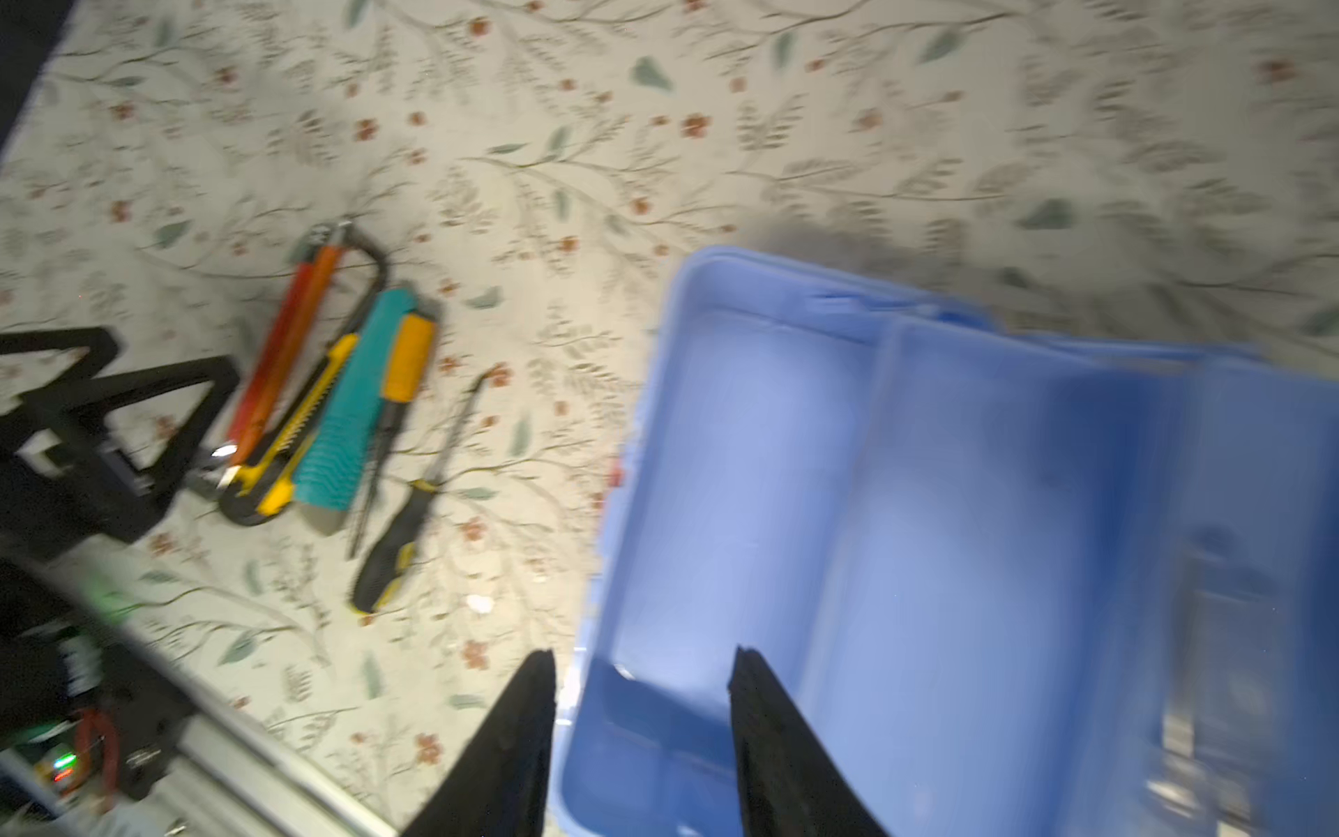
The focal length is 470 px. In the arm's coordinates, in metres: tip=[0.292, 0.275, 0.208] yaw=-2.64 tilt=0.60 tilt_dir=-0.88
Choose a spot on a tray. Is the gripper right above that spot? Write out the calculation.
Tray: at (761, 471)
Where the gripper would land: (682, 535)
Gap right in the image ≈ 0.048 m
Gap up in the image ≈ 0.036 m
Image right, in the arm's axes = (cos(yaw), sin(yaw)) = (cos(-2.64), sin(-2.64)) = (-0.877, -0.481)
Image up, in the arm's axes = (-sin(yaw), cos(yaw)) = (0.481, -0.877)
Move = gap right × image right + gap up × image up = 0.048 × (-0.877, -0.481) + 0.036 × (0.481, -0.877) = (-0.025, -0.055) m
Target = tip + move = (0.292, 0.275) + (-0.025, -0.055) = (0.267, 0.220) m
Length of the move = √((-0.025)² + (-0.055)²) = 0.060 m
Lined up (within 0.02 m)? 0.060 ≥ 0.02, so no
